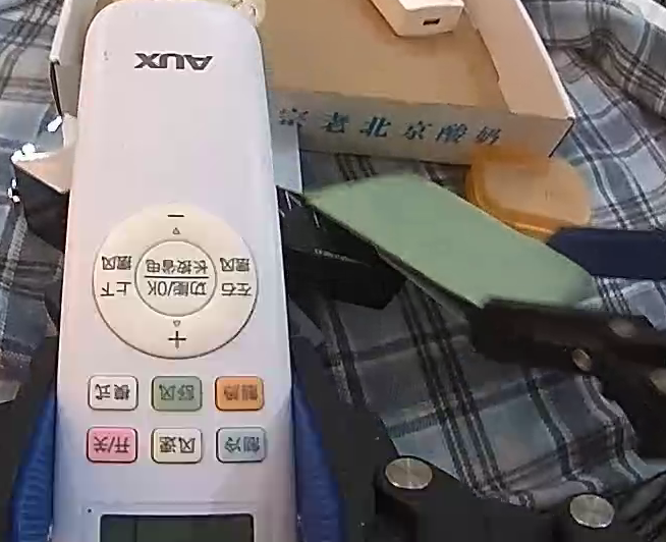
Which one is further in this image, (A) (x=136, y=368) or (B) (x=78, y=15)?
(B) (x=78, y=15)

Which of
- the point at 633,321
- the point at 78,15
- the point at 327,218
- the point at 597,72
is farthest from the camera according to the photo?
the point at 597,72

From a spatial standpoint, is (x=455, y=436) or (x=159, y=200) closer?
(x=159, y=200)

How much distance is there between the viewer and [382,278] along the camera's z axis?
0.223 m

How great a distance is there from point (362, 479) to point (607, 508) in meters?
0.037

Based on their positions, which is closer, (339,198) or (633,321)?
(633,321)

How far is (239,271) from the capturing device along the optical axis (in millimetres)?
112

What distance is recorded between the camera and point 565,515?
81mm

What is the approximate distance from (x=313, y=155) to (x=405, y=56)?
4.00 inches

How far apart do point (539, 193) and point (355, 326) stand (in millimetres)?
110

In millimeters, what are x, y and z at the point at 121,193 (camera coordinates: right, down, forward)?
(-39, -14, 111)

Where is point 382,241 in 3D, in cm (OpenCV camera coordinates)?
(1.7, -0.9, 20.8)

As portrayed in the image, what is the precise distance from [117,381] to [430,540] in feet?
0.187

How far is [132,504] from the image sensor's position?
9.3cm

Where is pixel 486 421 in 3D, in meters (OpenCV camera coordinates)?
(0.060, 0.057, 0.229)

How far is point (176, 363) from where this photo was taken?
0.103 meters

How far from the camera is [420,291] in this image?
25.4 centimetres

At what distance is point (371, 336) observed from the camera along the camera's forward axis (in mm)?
236

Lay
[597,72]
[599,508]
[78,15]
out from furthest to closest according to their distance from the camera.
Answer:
[597,72]
[78,15]
[599,508]

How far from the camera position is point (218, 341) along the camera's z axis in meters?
0.106

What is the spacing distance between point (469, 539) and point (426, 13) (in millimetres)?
323

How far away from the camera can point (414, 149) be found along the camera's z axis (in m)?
0.286

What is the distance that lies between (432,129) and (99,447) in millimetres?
217
